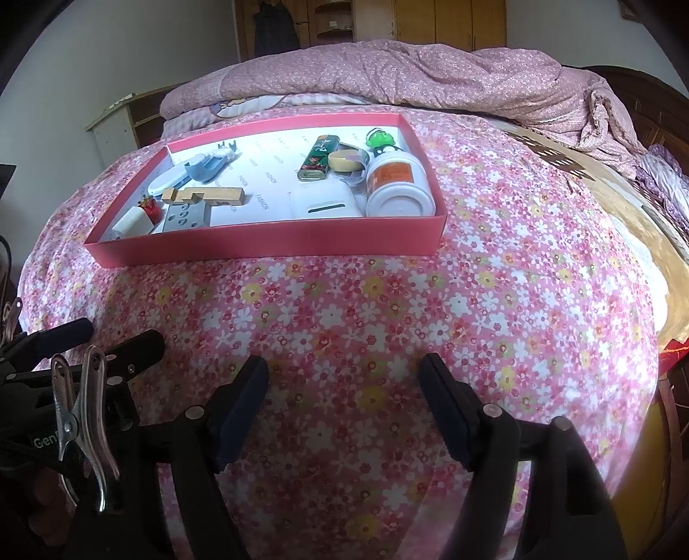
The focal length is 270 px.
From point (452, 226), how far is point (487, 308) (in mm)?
67

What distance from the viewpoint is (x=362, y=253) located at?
6.17 inches

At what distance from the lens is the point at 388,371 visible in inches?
4.68

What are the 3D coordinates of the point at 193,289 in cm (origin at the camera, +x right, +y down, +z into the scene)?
(-9.6, 0.0, 14.9)

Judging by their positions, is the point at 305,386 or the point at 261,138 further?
the point at 261,138

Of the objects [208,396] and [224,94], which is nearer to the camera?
[208,396]

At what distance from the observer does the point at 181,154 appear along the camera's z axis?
24.8 cm

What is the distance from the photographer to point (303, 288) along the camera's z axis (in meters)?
0.147

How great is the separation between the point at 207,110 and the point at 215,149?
0.640 metres

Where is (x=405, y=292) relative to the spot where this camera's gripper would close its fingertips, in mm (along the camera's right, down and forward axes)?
(32, -35, 13)

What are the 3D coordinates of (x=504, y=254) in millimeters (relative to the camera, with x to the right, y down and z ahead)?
(107, -24, 155)

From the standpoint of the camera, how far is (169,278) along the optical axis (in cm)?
15.5

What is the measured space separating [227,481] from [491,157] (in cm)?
32.8

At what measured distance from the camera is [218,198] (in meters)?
0.182

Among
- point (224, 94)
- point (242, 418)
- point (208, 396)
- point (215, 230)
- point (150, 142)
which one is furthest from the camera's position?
point (150, 142)

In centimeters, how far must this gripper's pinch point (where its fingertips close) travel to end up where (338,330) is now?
1.7

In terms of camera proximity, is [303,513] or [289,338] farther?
[289,338]

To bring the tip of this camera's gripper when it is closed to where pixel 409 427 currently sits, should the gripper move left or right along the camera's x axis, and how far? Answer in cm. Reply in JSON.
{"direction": "right", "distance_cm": 2.7}

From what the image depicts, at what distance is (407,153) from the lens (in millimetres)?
154

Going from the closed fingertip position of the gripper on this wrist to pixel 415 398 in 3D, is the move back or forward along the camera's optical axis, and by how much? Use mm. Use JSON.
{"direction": "back", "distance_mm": 18}

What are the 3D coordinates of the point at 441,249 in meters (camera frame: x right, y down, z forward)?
(0.061, -0.025, 0.159)

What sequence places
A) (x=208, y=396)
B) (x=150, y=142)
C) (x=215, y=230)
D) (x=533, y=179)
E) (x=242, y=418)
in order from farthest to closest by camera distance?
(x=150, y=142)
(x=533, y=179)
(x=215, y=230)
(x=208, y=396)
(x=242, y=418)

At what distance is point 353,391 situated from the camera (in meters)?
0.114

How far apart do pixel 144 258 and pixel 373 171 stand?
6.88 inches

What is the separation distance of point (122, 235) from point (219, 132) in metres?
0.162

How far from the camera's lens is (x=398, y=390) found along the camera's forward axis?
0.113 metres

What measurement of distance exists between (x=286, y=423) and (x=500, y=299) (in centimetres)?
13.2
